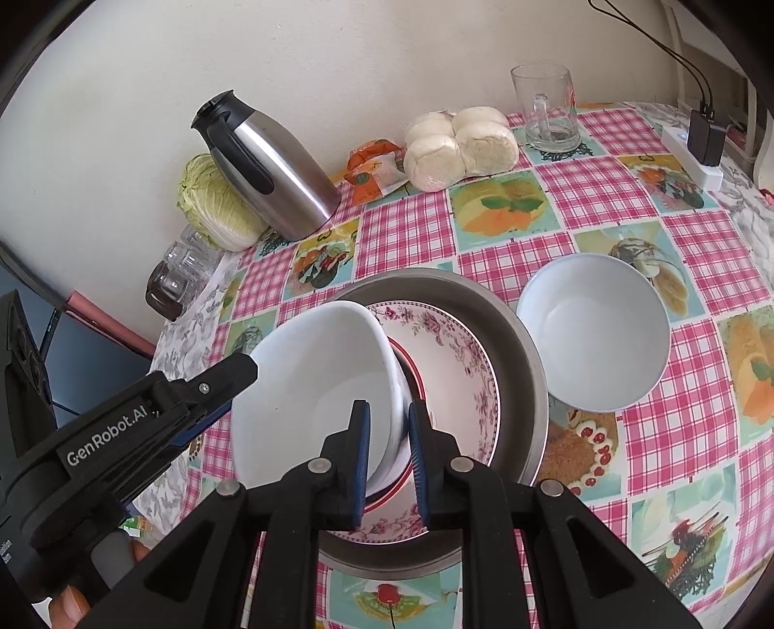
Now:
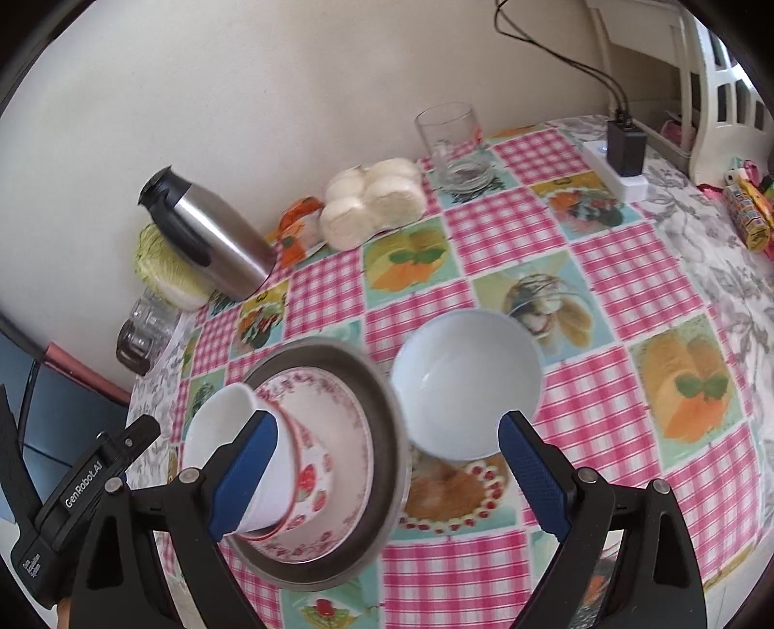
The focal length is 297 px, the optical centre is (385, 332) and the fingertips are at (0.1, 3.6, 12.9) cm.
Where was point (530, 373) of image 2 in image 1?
[659, 327]
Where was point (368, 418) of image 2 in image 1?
[490, 360]
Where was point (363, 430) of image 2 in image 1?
[482, 375]
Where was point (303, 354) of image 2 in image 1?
[400, 285]
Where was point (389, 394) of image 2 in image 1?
[520, 331]
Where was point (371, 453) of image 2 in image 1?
[496, 400]
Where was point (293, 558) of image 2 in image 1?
[372, 537]
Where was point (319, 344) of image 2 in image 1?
[420, 276]
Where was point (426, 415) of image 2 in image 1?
[548, 360]
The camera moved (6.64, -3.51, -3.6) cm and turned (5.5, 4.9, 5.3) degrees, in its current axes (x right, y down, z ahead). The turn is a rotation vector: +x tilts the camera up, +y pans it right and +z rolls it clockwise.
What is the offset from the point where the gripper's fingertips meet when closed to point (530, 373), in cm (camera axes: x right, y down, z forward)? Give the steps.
Match in image 1: (659, 327)
Lens distortion: too large to triangulate
Estimated depth ≈ 18.9 cm
Right of the camera ≈ 10.2 cm
Down from the camera ≈ 2.8 cm
From the fingertips = (right, down, depth) - fingertips = (10.2, 2.8, 18.9) - (0.1, 3.6, 12.9) = (10.1, -0.8, 6.0) cm
Is that point where the fingertips would close? no
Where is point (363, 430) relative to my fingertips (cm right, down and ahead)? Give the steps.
Match in image 1: (482, 375)
Lens distortion: small
Without the rotation = (482, 375) rotated by (-5.5, -4.9, -5.3) degrees = (461, 395)
Shift in x = 461 - 363 = 98 px
Pixels from centre = 461 - 385 = 76 px
Depth = (focal length · move right - pixels from centre · move ahead) / shift = (297 · 6.64 - 76 · (-3.6)) / 98 = (1972.08 - (-273.6)) / 98 = 2245.68 / 98 = 22.9 cm
Right of the camera ≈ -1.8 cm
Down from the camera ≈ 7.9 cm
From the fingertips = (right, down, depth) - fingertips = (-1.8, 7.9, 22.9) - (0.1, 3.6, 12.9) = (-1.9, 4.3, 10.0) cm
Is that point where the fingertips would close? no
